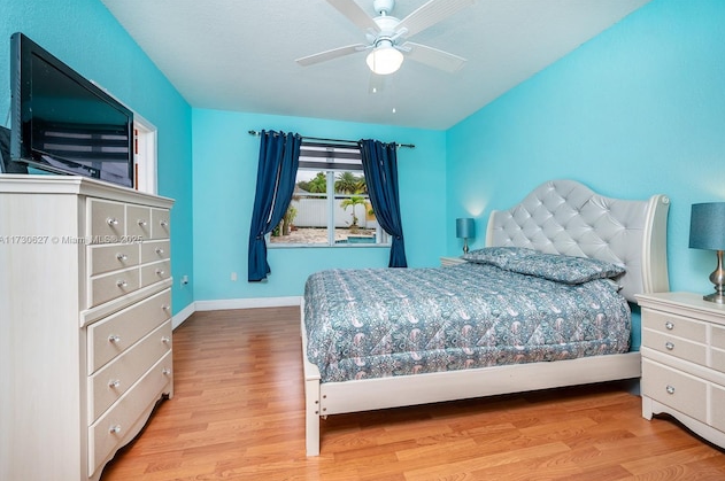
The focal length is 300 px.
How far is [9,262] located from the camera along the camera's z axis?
1.03 meters

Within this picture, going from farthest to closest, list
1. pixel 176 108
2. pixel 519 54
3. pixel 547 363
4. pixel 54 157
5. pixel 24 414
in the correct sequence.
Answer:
pixel 176 108
pixel 519 54
pixel 547 363
pixel 54 157
pixel 24 414

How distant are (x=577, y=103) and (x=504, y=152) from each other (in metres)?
0.89

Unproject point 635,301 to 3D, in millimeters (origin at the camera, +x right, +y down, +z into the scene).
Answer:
(1751, 390, 1923)

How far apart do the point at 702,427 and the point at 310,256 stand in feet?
12.4

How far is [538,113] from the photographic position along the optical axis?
2.94 metres

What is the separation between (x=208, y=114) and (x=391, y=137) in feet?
8.20

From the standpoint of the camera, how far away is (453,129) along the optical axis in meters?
4.47

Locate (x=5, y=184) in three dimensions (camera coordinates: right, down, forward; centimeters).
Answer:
(-120, -19, 102)

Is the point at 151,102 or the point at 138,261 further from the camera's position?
the point at 151,102

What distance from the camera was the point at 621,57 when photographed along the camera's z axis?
87.0 inches

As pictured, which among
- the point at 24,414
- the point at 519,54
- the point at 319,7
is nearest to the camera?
the point at 24,414

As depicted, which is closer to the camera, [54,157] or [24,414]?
[24,414]

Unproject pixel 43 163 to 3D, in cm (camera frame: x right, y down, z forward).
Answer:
(-128, -31, 121)

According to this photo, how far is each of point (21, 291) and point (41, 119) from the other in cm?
69

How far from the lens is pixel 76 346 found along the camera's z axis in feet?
3.52

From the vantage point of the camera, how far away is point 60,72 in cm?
130

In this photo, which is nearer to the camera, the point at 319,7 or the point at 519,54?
the point at 319,7

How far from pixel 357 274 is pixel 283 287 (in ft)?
6.50

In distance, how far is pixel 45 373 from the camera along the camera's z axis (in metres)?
1.05

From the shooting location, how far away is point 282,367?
233 cm

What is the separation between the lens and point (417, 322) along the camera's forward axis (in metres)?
1.53

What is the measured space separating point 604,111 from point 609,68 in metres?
0.32
